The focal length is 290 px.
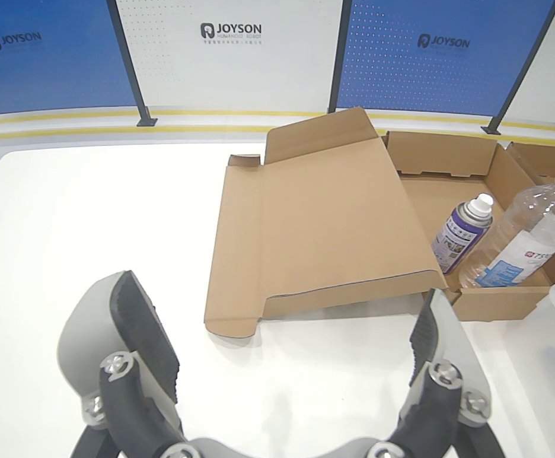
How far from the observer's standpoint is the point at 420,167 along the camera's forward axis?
20.35 inches

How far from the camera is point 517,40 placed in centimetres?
199.6

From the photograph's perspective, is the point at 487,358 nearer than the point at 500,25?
Yes

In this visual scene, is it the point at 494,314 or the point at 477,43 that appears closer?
the point at 494,314

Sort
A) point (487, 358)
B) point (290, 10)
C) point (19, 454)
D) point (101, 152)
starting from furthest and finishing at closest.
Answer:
point (290, 10), point (101, 152), point (487, 358), point (19, 454)

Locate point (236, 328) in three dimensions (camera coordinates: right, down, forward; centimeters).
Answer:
(-4.4, 10.6, 29.4)

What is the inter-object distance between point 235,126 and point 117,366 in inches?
94.53

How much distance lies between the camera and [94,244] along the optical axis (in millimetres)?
399

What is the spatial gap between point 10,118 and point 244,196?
9.588 feet

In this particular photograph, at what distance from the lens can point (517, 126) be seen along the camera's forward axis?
8.262 feet

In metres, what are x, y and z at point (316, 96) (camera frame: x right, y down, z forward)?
(0.302, -0.998, 2.311)

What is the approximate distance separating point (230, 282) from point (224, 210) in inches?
5.29

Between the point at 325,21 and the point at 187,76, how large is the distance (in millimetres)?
1002

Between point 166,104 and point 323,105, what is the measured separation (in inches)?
47.64

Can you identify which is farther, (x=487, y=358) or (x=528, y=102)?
(x=528, y=102)

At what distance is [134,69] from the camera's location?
6.983ft

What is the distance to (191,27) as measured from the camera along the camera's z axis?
6.480 feet

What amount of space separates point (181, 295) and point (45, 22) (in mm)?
2491

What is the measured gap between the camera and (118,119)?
7.721 ft

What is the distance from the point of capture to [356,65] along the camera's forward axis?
7.065 feet

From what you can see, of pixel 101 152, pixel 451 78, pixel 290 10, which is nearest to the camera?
pixel 101 152

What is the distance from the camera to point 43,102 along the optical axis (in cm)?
224.4

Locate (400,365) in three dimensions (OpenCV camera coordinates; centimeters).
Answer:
(13.5, 14.7, 28.8)
